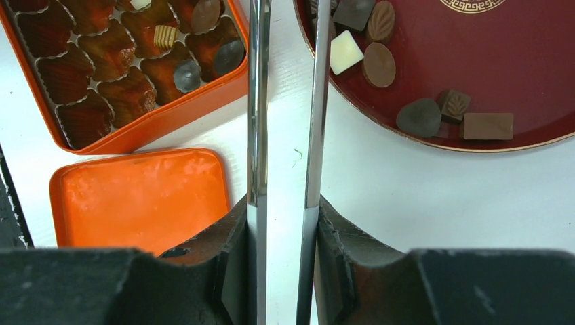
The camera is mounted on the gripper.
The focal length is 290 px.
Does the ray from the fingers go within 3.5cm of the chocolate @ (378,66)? No.
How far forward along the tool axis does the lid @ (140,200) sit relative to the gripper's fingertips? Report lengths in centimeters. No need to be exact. 7cm.
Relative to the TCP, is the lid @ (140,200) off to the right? No.
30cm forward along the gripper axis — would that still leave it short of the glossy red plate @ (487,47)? No.
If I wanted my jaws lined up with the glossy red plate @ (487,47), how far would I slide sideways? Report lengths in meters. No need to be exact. 0.17m right.
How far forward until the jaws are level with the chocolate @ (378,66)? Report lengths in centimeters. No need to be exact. 13cm.
